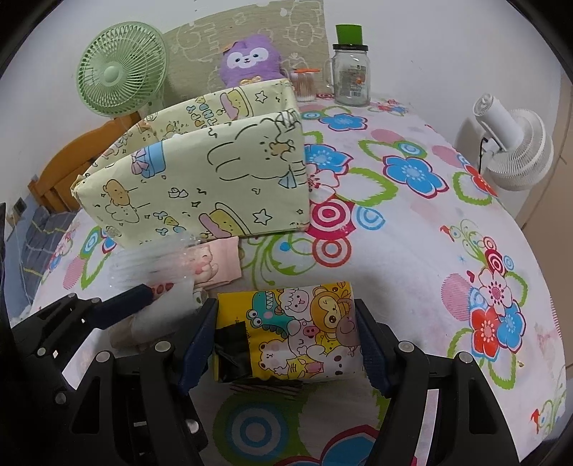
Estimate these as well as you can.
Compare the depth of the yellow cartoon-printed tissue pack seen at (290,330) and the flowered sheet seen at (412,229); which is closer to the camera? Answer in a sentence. Of the yellow cartoon-printed tissue pack seen at (290,330) and the flowered sheet seen at (412,229), the lower depth value goes to the yellow cartoon-printed tissue pack.
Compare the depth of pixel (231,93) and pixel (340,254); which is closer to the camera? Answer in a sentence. Of pixel (231,93) and pixel (340,254), the lower depth value goes to pixel (340,254).
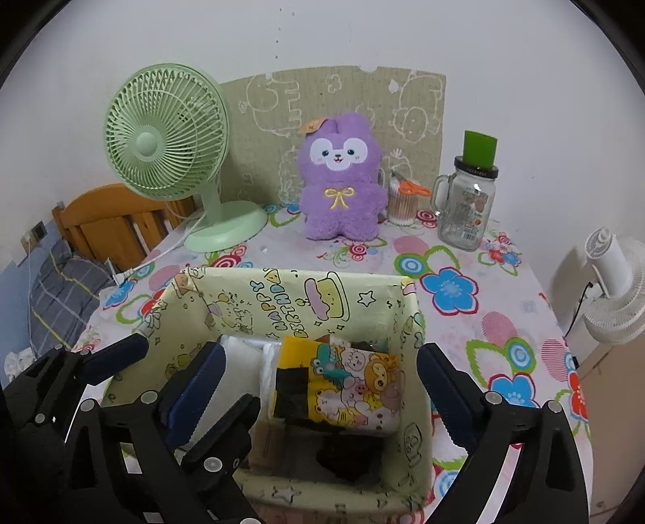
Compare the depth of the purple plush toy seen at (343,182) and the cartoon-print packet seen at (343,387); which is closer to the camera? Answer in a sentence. Of the purple plush toy seen at (343,182) and the cartoon-print packet seen at (343,387), the lower depth value goes to the cartoon-print packet.
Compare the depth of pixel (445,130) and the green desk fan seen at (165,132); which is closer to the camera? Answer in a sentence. Of pixel (445,130) and the green desk fan seen at (165,132), the lower depth value goes to the green desk fan seen at (165,132).
